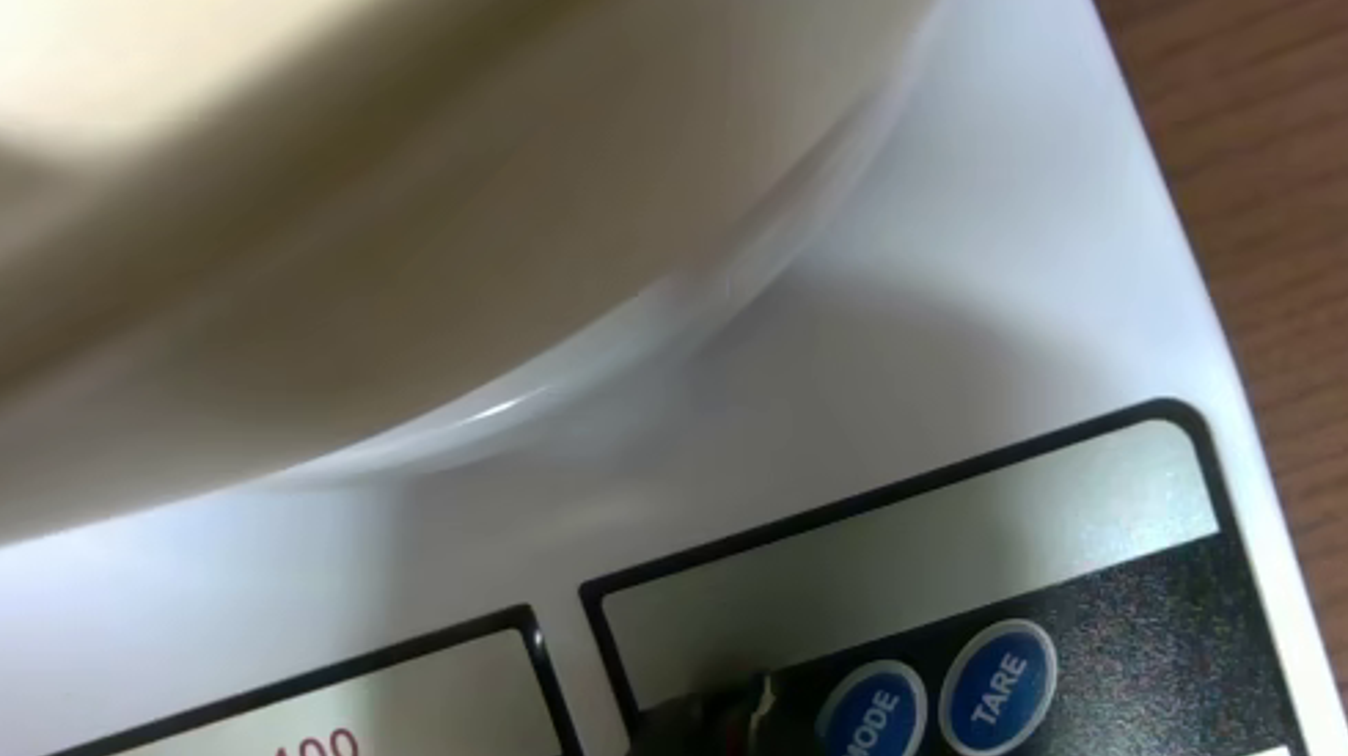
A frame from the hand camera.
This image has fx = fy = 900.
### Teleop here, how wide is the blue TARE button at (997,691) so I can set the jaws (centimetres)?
I'd put it at 1.1 cm.

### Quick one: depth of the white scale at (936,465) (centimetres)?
That's 9.3 cm.

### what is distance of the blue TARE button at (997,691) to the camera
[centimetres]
About 9.3 cm from the camera.

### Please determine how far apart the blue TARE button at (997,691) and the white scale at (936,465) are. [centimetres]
Straight line: 2.4 cm.

